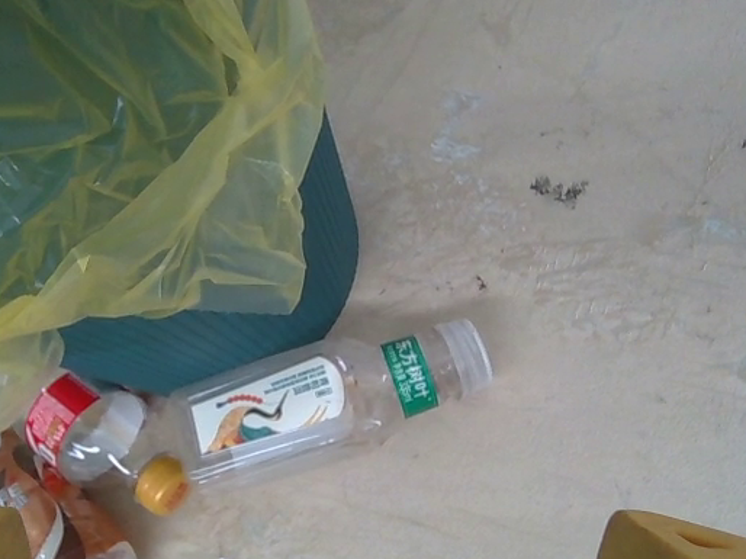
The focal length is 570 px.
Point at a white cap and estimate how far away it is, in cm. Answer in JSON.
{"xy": [462, 337], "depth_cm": 29.3}
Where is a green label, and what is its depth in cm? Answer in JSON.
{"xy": [414, 381], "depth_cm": 28.6}
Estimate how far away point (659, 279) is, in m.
0.306
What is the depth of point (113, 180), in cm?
14.2
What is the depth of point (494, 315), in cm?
32.7
